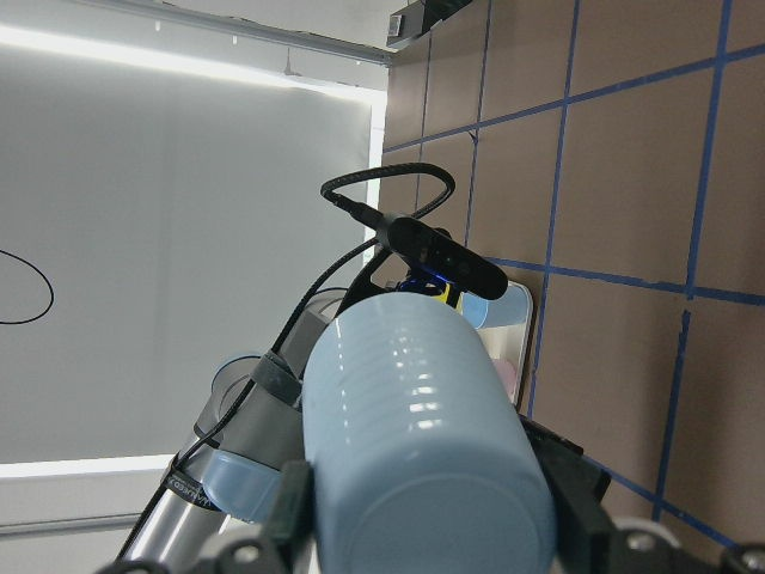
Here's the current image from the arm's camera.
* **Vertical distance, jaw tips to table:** 45.0 cm
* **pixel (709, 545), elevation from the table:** 0.0 cm
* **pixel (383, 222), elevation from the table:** 40.2 cm
